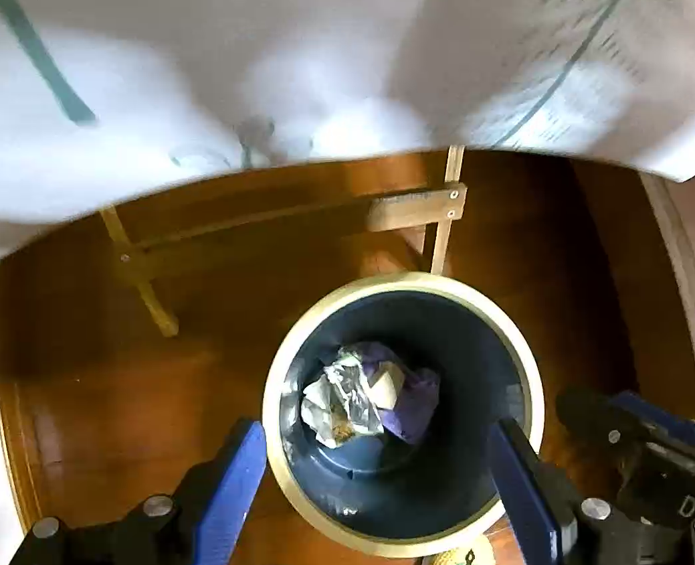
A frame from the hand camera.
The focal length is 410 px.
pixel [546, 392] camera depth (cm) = 57.1
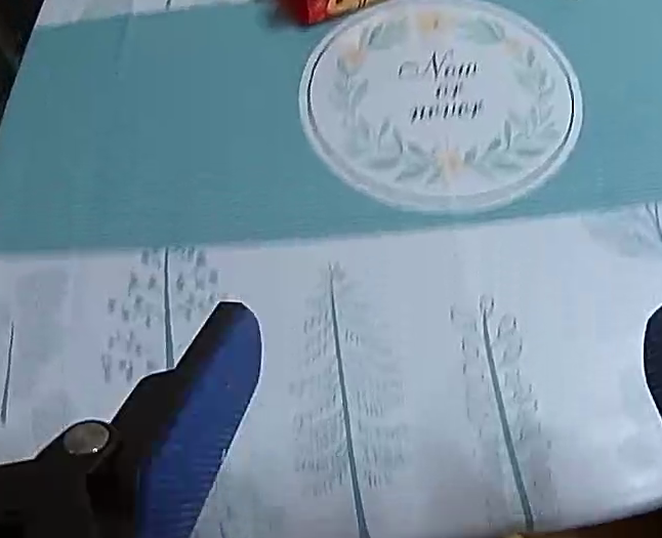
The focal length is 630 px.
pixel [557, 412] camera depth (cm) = 33.7
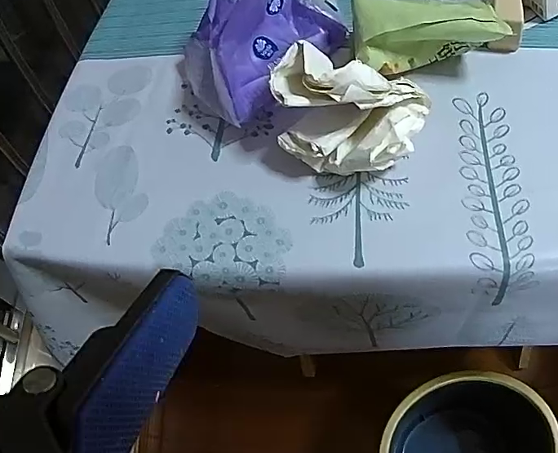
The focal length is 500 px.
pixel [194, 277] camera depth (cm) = 31.0
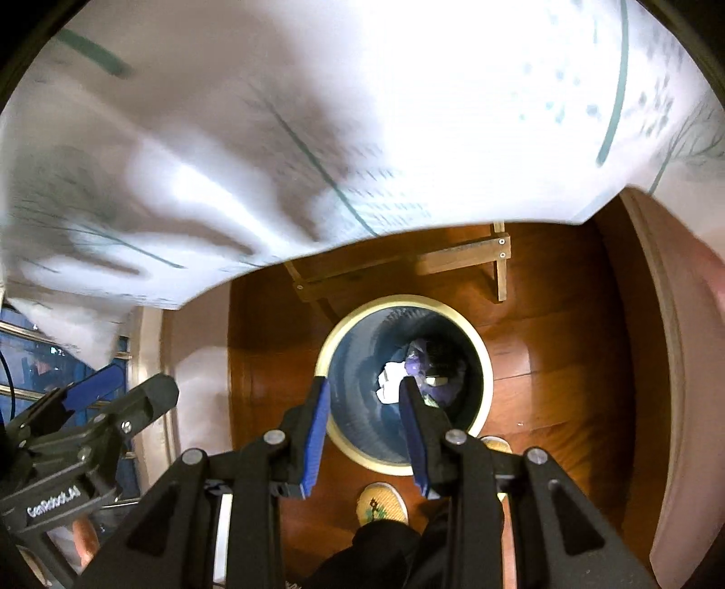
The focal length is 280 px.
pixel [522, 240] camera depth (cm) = 54.1
